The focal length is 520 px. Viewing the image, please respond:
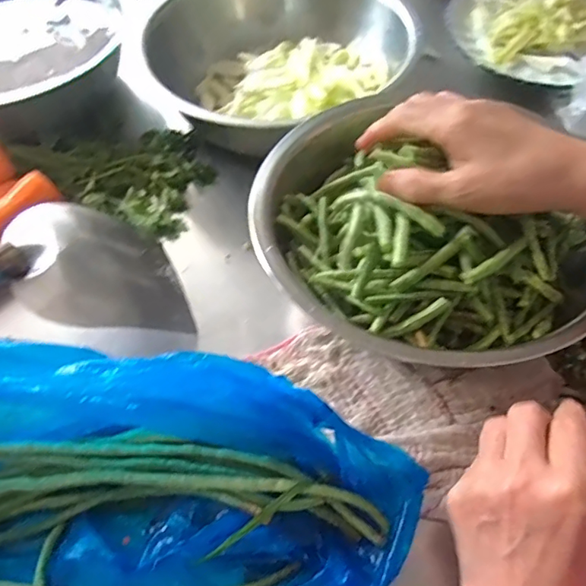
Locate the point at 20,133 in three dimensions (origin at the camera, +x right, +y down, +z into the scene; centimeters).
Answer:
(-27.3, -15.3, 56.7)

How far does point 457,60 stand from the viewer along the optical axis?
0.635 meters

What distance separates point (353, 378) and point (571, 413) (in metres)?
0.163

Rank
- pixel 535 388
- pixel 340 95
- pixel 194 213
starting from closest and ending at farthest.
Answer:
pixel 535 388 < pixel 194 213 < pixel 340 95

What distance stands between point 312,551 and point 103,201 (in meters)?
0.380

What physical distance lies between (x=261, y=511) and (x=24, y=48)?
55.9cm

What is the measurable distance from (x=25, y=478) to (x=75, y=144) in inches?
14.91

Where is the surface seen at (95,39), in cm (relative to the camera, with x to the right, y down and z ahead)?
(-20.8, -25.9, 61.2)

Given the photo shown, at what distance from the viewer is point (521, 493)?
9.39 inches

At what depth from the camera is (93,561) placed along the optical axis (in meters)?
0.298

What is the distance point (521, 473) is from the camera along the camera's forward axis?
24.7cm

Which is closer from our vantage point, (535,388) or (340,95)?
(535,388)

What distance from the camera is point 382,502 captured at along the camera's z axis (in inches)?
12.22

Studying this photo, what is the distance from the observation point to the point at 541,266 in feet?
1.265

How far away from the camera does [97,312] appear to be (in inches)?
15.46

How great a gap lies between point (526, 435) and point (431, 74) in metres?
0.509

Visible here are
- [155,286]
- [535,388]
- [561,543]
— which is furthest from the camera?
[155,286]

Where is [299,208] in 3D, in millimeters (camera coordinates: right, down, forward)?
(6, -63, 441)

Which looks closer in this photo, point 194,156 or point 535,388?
point 535,388

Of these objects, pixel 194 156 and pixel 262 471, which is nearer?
pixel 262 471

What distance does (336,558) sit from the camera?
30.0 centimetres

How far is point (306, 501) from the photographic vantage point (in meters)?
0.310

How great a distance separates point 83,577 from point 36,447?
91 mm
